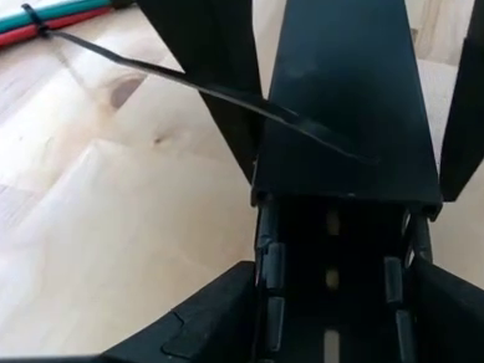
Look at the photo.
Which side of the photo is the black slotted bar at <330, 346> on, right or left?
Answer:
Right.
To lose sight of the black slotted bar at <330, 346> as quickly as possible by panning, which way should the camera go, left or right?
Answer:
Left.
